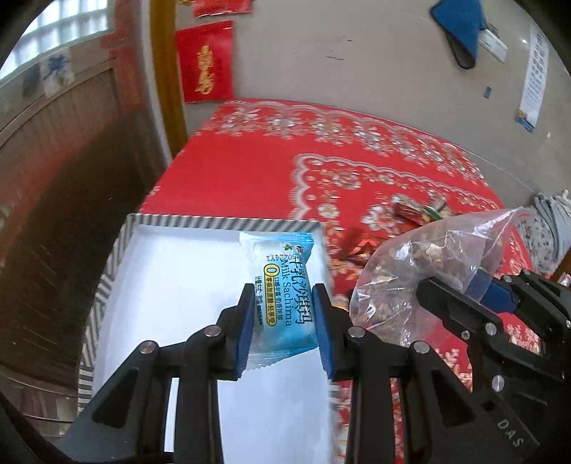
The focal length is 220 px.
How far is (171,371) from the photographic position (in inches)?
2.50

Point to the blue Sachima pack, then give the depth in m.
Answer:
[285, 296], 0.109 m

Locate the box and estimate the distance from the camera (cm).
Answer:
(118, 256), 18.8 cm

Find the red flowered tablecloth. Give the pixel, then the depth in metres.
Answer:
(357, 185), 0.329 metres

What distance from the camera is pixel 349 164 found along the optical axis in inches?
14.36

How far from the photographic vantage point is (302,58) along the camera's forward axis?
45.2 cm

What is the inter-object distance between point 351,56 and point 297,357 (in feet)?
2.203

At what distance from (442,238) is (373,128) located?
0.510 metres

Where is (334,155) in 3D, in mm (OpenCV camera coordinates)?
(95, -148, 378)

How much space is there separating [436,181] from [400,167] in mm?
97

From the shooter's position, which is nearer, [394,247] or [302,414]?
[394,247]

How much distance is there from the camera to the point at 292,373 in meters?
0.165

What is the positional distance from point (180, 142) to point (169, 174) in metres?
0.417

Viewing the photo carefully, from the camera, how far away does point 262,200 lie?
0.952ft

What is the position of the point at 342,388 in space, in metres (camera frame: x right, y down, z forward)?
(0.053, 0.138, 0.158)

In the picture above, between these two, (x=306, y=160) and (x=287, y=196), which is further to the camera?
(x=306, y=160)

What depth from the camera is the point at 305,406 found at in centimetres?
14.7

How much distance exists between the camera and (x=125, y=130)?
0.396 metres

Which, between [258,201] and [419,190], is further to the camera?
[419,190]

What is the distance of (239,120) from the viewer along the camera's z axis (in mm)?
443
